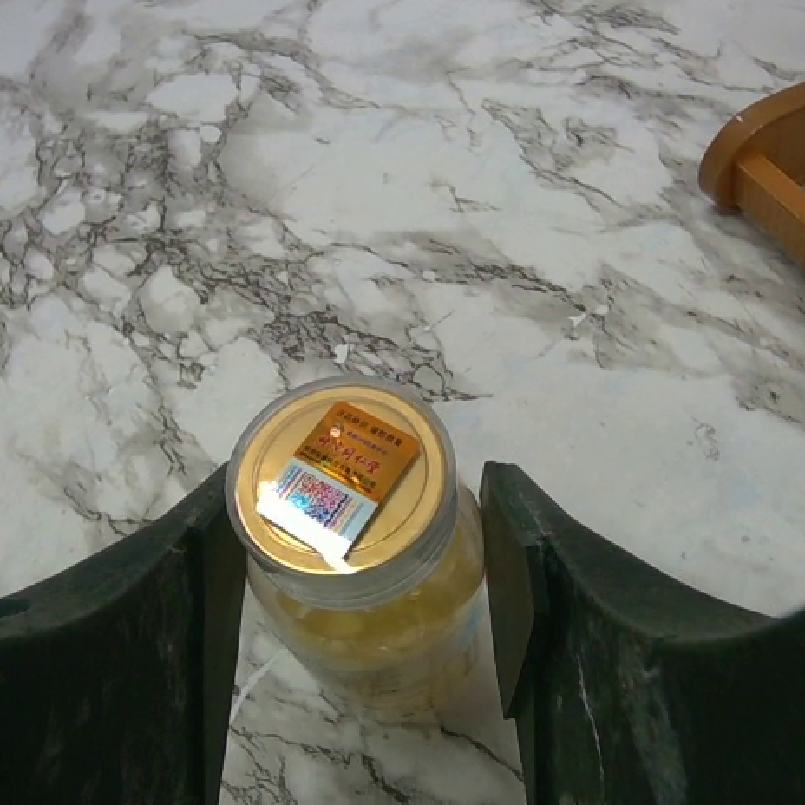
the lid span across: 0.037 metres.
